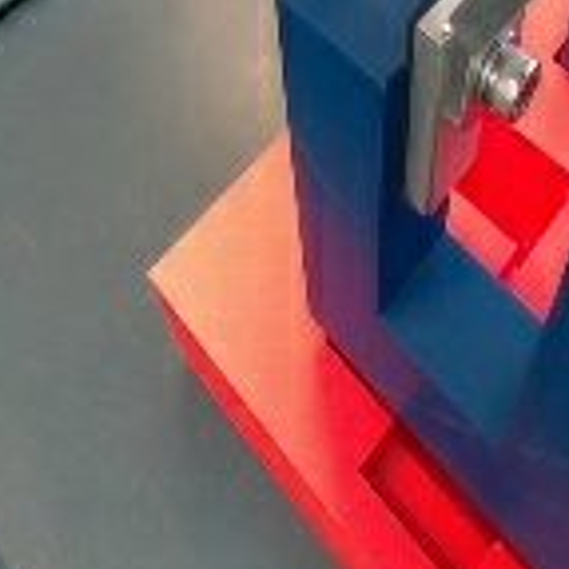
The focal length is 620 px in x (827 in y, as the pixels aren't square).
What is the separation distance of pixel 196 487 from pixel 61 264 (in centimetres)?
11.2

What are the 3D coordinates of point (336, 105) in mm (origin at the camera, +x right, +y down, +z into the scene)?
(11, -29, 132)

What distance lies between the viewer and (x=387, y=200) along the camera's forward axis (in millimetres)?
142

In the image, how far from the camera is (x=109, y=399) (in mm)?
276

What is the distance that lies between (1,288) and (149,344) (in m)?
0.079

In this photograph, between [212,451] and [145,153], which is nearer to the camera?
[212,451]

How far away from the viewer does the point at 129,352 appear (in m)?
0.284

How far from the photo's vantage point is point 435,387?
0.540ft

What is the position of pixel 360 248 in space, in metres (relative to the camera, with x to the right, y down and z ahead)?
(0.020, -0.007, 0.158)

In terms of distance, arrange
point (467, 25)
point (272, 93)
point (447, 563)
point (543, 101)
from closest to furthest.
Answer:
point (467, 25)
point (447, 563)
point (543, 101)
point (272, 93)

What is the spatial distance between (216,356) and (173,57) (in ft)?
0.604

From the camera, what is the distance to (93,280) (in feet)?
0.988

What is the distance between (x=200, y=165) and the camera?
1.053 feet

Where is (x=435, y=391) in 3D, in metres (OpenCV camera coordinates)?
(0.041, 0.022, 0.165)

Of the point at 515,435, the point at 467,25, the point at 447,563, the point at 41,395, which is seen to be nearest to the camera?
the point at 467,25

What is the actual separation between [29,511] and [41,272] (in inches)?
3.43

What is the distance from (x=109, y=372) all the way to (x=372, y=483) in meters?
0.133

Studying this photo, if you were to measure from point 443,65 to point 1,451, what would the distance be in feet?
0.768

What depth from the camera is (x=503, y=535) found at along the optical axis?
17.8 cm

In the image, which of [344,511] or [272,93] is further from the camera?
[272,93]

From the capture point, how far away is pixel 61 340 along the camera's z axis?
291 millimetres

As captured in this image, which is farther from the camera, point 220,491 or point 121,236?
point 121,236

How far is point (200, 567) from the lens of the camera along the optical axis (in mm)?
243
